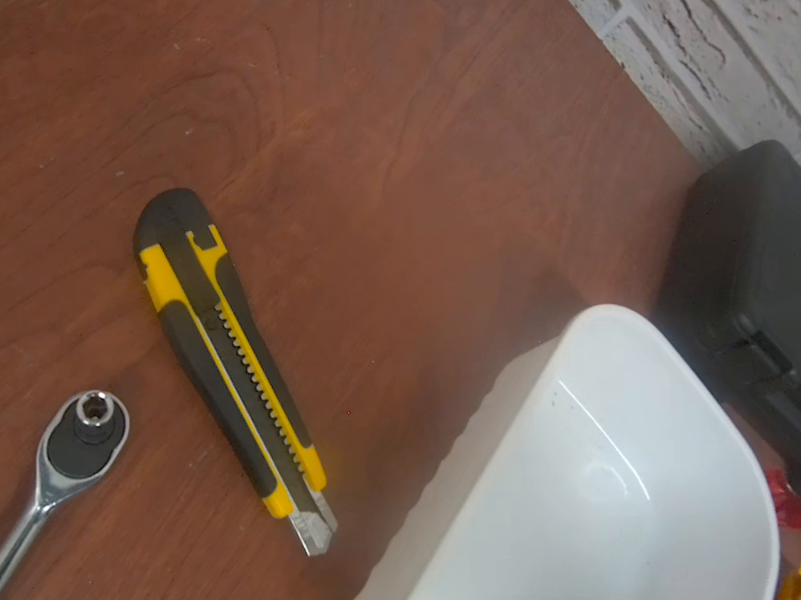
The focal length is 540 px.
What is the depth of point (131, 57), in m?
0.272
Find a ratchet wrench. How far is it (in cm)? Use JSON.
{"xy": [22, 541], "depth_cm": 19.2}
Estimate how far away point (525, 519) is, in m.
0.294
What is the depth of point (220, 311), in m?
0.238
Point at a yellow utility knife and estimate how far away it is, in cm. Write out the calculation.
Pixel: (230, 364)
Endpoints: (155, 198), (312, 555)
Size in pixels = √((312 - 155)² + (555 - 198)²) = 390 px
Real size ≈ 16.3 cm
Depth = focal length · real size / size in pixels = 540 · 16.3 / 390 = 22.6 cm
